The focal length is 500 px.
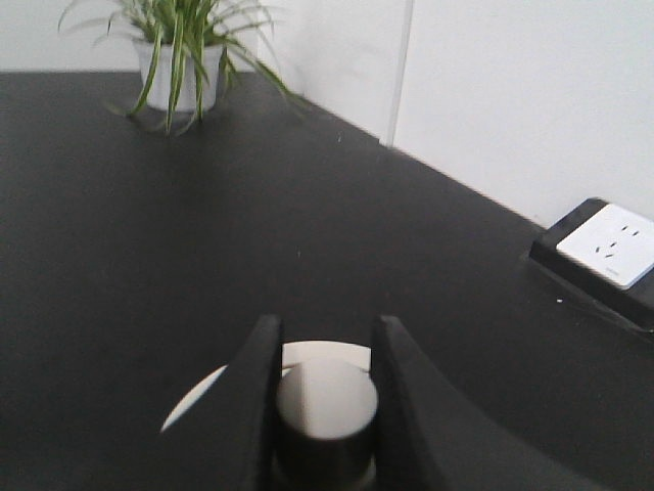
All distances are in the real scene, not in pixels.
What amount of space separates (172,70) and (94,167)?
26.4 centimetres

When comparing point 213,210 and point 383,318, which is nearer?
point 383,318

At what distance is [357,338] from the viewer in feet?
1.433

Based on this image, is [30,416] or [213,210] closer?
[30,416]

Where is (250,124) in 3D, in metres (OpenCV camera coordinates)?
(-0.144, -0.213, 1.007)

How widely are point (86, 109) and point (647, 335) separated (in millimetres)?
979

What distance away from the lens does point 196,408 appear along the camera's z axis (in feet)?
0.264

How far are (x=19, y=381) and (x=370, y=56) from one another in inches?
32.75

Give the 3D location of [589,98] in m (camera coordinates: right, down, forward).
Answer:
(0.311, -0.155, 0.593)

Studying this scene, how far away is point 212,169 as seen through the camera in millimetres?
767

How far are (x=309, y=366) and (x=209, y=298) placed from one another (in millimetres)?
370

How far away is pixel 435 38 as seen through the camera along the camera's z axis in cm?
81.6

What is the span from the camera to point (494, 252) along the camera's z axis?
1.975 ft

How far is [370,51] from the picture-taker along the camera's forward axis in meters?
0.989

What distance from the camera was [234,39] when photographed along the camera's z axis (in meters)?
1.087

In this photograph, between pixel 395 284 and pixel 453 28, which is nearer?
pixel 395 284

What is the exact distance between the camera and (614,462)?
13.47 inches

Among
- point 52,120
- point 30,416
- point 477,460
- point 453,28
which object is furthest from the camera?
point 52,120

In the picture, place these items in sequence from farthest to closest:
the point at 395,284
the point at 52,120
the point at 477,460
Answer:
the point at 52,120 → the point at 395,284 → the point at 477,460

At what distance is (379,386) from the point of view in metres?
0.108

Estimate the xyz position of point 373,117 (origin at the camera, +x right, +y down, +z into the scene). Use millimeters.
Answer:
(101, -229, 1010)

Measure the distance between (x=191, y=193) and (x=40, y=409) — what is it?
378 mm

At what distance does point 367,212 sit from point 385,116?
1.159 ft
